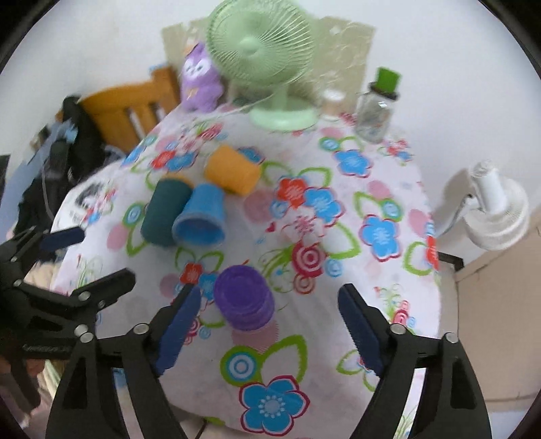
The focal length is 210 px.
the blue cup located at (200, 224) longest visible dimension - 9 cm
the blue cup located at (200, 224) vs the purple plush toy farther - The purple plush toy
